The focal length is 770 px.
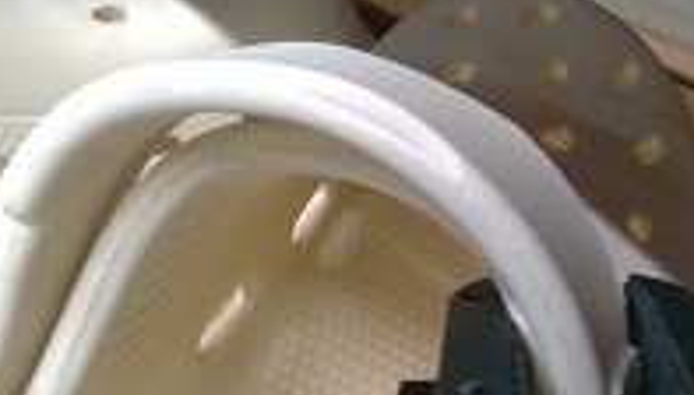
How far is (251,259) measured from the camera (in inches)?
7.07

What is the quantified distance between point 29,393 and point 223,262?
5.0 cm

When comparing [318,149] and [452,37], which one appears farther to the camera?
[452,37]

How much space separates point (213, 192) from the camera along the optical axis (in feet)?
0.449

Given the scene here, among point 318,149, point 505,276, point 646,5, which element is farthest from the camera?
point 646,5

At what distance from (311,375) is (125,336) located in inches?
2.03

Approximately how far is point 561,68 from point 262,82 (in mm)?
103

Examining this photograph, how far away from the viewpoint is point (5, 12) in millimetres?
210

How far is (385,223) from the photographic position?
186mm

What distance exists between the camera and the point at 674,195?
160mm

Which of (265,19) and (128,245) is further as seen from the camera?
(265,19)

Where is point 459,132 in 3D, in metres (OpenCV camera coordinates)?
(0.013, -0.008, 0.091)

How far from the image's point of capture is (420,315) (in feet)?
0.595

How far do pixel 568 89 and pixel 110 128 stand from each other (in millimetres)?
108

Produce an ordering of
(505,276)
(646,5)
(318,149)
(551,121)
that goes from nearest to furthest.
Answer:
(505,276)
(318,149)
(551,121)
(646,5)

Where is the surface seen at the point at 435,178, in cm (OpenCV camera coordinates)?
(1.0, -0.2, 8.5)

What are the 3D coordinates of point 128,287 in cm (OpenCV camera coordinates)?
(-3.5, 1.5, 13.5)

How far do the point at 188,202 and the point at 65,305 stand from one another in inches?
0.98

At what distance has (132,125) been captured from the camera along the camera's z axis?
10.2 centimetres

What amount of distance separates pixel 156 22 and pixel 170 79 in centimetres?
12.9

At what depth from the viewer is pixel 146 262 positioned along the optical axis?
0.136 m

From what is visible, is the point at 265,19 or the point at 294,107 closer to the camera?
the point at 294,107

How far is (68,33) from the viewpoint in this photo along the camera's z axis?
21.4cm
